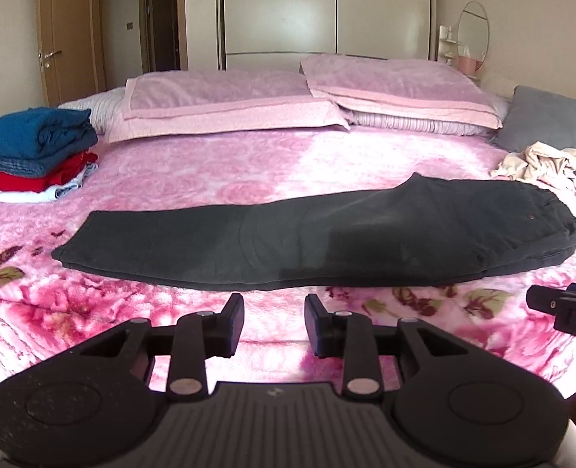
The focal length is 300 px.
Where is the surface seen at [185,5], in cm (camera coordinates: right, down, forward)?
(-81.5, -186.1, 181.5)

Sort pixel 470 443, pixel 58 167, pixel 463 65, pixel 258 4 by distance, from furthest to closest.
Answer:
pixel 258 4
pixel 463 65
pixel 58 167
pixel 470 443

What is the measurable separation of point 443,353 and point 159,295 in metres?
0.300

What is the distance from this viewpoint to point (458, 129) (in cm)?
99.0

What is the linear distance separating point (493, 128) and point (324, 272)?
1088mm

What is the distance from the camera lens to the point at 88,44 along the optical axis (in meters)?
1.743

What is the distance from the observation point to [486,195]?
0.456m

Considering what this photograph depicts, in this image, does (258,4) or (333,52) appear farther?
(333,52)

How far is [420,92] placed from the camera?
0.921 meters

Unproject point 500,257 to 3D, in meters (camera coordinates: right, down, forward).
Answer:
(0.294, 0.035, 0.339)

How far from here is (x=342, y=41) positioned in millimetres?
2095

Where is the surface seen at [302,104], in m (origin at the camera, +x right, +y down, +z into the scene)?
(0.047, -0.392, 0.852)

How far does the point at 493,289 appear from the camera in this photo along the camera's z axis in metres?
0.310

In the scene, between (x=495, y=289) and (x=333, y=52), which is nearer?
(x=495, y=289)

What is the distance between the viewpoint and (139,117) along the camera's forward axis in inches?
30.82

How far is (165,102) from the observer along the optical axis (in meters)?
0.811

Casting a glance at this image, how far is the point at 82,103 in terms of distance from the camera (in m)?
0.873

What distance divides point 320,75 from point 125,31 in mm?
3528

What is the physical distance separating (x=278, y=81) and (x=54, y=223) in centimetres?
79.4

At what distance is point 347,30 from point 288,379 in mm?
2599

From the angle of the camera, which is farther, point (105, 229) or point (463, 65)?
point (463, 65)

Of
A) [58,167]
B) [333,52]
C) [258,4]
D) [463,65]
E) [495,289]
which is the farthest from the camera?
[333,52]

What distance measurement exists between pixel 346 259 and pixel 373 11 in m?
2.549
